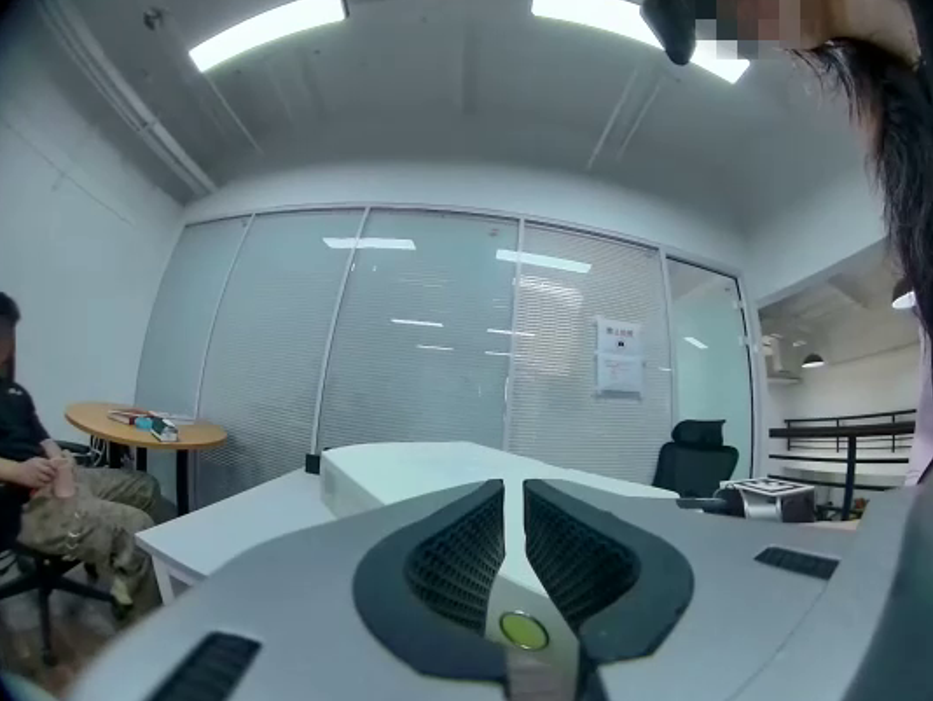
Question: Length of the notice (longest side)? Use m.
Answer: 0.46 m

